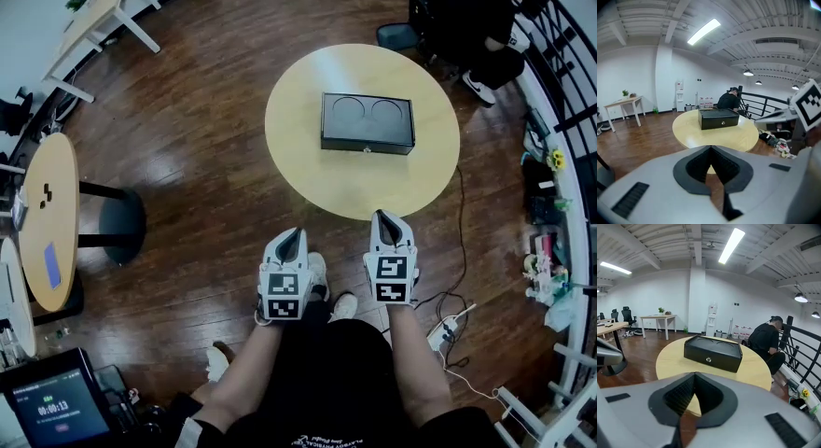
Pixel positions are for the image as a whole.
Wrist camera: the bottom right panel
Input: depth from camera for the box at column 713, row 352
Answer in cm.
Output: 28.4
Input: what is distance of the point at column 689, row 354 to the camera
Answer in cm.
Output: 31.2
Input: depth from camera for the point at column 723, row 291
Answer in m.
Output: 2.585
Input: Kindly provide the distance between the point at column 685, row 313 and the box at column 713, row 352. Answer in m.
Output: 2.804
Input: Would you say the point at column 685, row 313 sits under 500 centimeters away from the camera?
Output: Yes
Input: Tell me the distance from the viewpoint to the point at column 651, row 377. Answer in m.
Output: 0.777
